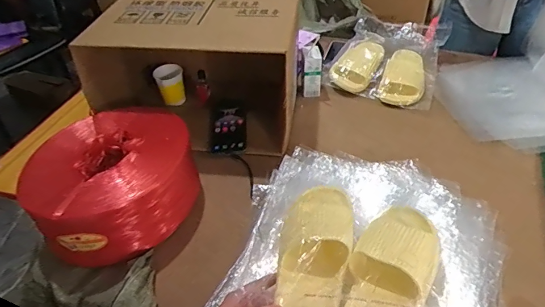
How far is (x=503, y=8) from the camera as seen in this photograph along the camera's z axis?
3.532 ft

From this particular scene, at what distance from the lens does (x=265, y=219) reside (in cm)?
65.2

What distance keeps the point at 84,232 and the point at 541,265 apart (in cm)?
70.9

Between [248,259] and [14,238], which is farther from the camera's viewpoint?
[14,238]

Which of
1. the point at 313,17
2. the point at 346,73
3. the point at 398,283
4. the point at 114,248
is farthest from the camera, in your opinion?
the point at 313,17

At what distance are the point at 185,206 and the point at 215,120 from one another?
24.5 cm

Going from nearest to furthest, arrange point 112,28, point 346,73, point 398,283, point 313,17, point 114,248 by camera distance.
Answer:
point 398,283 < point 114,248 < point 112,28 < point 346,73 < point 313,17

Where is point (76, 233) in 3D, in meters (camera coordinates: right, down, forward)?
(-0.288, 0.118, 0.575)

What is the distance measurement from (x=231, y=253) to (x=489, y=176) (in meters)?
0.520

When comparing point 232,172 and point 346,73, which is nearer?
point 232,172

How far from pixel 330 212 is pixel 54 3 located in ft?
5.434

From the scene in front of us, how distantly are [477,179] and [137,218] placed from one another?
0.628 m

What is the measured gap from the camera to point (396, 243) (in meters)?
0.533

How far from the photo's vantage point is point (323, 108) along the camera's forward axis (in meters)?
0.954

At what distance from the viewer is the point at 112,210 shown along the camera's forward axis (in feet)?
1.873

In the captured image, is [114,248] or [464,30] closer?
[114,248]

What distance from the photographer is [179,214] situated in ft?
2.234

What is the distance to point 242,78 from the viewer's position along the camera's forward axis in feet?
3.078

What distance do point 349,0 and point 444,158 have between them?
0.759m

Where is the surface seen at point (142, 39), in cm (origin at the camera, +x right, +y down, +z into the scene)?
(-24.6, -21.6, 74.4)

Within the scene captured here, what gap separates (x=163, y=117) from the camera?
724 mm

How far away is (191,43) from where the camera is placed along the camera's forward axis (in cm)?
73.6

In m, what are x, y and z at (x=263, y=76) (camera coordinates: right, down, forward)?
(-0.022, -0.183, 0.935)
